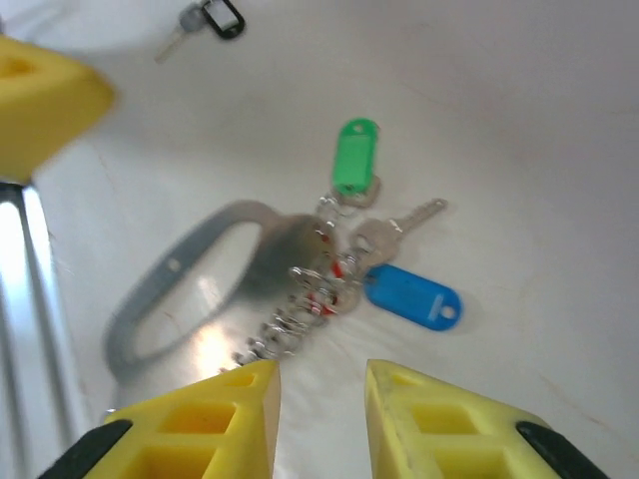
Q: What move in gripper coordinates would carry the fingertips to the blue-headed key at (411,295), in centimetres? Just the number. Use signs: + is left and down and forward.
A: (-4.3, 3.7, 8.9)
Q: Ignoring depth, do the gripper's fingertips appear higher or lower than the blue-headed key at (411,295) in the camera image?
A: Lower
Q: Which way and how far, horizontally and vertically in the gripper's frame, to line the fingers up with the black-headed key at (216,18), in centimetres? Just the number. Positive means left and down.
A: (7.8, -8.9)
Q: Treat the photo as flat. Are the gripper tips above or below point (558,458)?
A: Above
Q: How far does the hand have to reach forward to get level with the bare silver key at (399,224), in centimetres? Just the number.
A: 11.9
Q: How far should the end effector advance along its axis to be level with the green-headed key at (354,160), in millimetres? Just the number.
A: 146
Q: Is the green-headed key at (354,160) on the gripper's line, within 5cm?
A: Yep
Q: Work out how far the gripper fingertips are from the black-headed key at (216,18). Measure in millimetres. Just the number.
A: 283
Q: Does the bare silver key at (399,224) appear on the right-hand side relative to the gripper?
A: Yep
